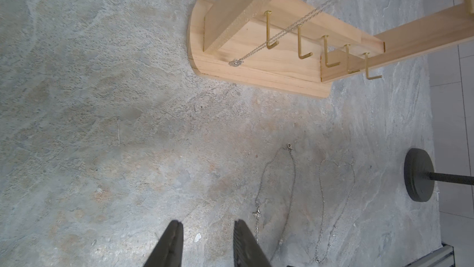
Input: How far to the side of the end effector does the long brass hook at (x=350, y=72) lie? Round it.
Output: right by 0.17 m
Input: Given the gripper's current pointing direction, how far ahead of the fingertips is the long brass hook at (x=350, y=72)? Round it.
Output: 0.17 m
Input: vertical gripper-frame offset to the long brass hook at (x=350, y=72)? Round it.
Output: up by 0.03 m
